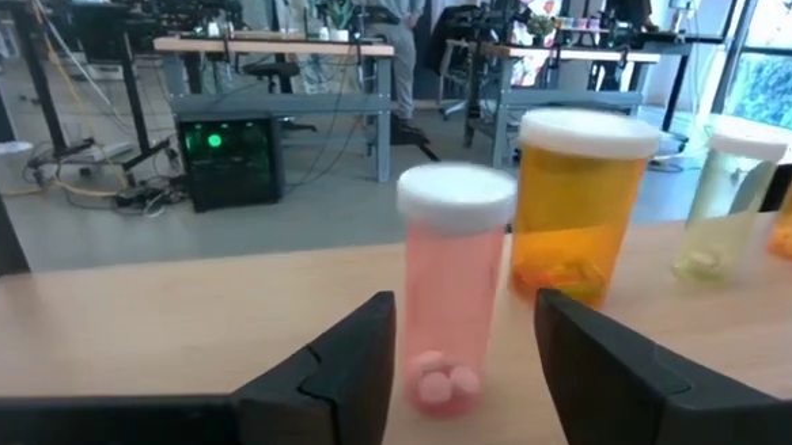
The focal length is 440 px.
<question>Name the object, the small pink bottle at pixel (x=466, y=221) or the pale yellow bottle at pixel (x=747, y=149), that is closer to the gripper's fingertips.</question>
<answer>The small pink bottle.</answer>
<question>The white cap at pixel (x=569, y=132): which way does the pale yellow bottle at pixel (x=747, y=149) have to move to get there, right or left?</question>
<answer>Left.</answer>
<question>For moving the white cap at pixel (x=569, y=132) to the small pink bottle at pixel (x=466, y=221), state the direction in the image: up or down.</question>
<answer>Down.</answer>
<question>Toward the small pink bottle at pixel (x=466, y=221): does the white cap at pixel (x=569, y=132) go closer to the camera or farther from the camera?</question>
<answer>Closer.</answer>
